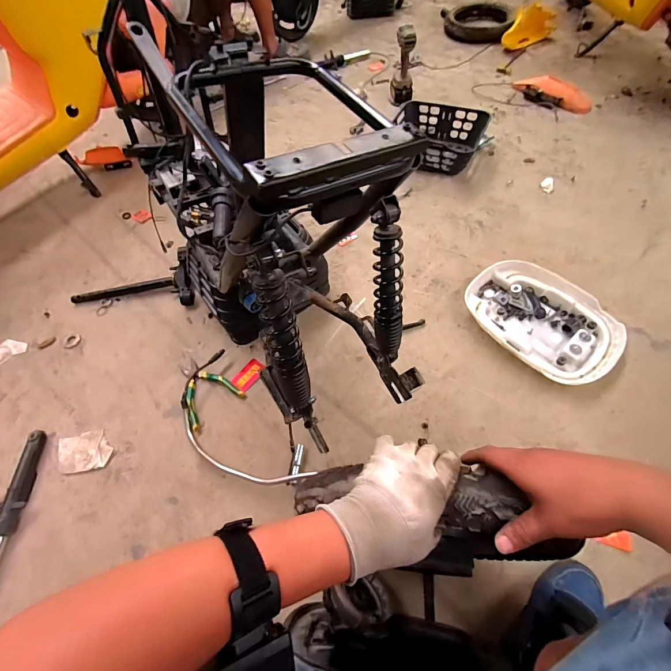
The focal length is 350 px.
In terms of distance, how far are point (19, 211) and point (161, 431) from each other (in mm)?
1258

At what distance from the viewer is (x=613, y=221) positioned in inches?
47.02

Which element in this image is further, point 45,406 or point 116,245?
point 116,245

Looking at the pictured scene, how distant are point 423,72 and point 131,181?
1.557 m

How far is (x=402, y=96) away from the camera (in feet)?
5.370

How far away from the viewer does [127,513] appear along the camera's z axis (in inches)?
29.81

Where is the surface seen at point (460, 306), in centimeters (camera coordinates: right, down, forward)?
(35.4, -8.3, 99.1)

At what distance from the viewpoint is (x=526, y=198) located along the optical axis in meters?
1.240

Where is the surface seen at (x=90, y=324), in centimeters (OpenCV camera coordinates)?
(-75.3, -3.3, 107.2)

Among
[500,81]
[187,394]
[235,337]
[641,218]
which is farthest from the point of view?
[500,81]

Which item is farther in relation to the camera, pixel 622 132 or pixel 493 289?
pixel 622 132

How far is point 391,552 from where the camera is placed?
0.984ft

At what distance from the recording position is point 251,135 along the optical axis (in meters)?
0.540

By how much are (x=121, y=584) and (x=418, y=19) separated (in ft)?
9.713

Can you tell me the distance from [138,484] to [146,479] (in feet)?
0.068

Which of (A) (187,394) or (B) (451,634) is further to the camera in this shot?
(A) (187,394)

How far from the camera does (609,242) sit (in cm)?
112.6

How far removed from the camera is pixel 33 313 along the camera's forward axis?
1108 millimetres

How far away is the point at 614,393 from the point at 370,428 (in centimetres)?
62.4

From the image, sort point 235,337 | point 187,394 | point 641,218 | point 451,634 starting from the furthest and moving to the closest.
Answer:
1. point 641,218
2. point 235,337
3. point 187,394
4. point 451,634

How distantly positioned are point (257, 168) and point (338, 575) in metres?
0.354

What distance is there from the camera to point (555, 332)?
93.0 cm

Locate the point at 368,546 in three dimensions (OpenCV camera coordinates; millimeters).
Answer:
(28, 175, 290)
